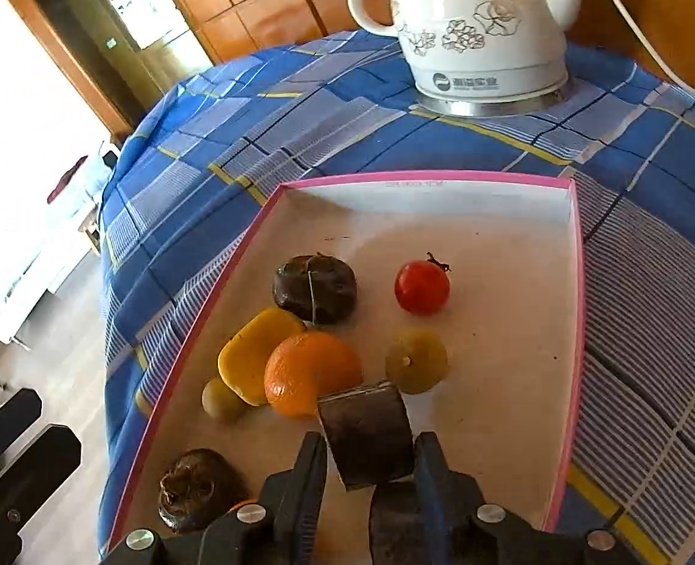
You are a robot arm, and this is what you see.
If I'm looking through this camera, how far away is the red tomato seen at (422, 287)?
approx. 16.5cm
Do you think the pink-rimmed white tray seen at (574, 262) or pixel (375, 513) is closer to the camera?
pixel (375, 513)
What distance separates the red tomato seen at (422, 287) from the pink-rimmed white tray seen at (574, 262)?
approx. 7.0cm
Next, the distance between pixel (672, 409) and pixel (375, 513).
approx. 13.4cm
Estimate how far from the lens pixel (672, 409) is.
approx. 10.7cm
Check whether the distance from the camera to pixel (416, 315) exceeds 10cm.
yes
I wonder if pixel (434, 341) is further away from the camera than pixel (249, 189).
no
